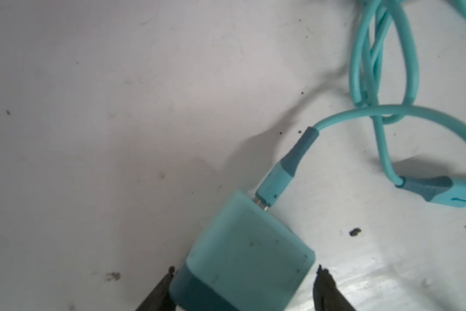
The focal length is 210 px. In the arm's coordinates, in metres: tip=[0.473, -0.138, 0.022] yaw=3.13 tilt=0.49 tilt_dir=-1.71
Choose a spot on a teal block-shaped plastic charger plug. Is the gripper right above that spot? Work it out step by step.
Teal block-shaped plastic charger plug: at (216, 282)
Spot straight below the gripper: (241, 284)
Gap right in the picture: about -0.011 m
Gap up in the picture: about 0.010 m
Picture right, in the arm's axes = (cos(yaw), sin(yaw)) = (cos(3.13), sin(3.13)) = (-1.000, 0.012)
Picture up, in the arm's axes = (-sin(yaw), cos(yaw)) = (-0.012, -1.000)
Move = gap right * picture right + gap up * picture up = -0.011 * (-1.000, 0.012) + 0.010 * (-0.012, -1.000) = (0.011, -0.010) m
New position = tip + move = (0.473, -0.138) + (0.011, -0.010) = (0.484, -0.148) m
Length of the move = sqrt(0.011^2 + (-0.010)^2) = 0.015 m
Lined up (within 0.02 m)? 0.015 < 0.02, so yes
